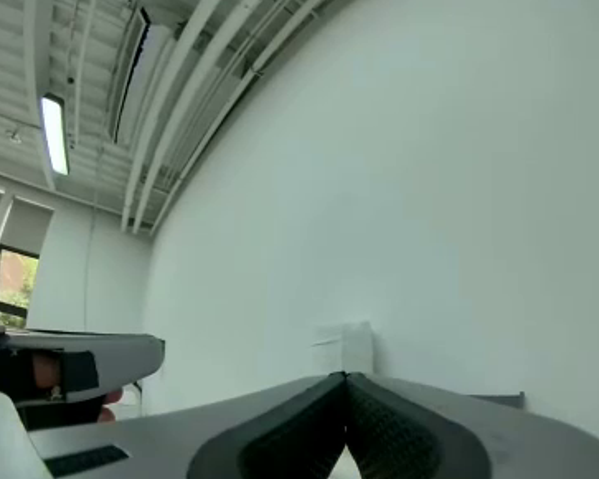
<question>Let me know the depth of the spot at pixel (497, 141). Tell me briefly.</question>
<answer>29.7 cm, roughly.</answer>
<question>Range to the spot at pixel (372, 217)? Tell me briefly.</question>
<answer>Around 46.1 cm.</answer>
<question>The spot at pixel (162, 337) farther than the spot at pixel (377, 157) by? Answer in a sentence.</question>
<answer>My estimate is 133.2 cm.</answer>
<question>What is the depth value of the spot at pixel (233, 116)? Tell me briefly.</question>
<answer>178.3 cm or so.</answer>
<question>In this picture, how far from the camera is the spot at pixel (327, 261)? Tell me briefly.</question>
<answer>Somewhere near 53.1 cm.</answer>
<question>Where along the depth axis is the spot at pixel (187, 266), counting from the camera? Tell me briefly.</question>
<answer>Around 154.3 cm.</answer>
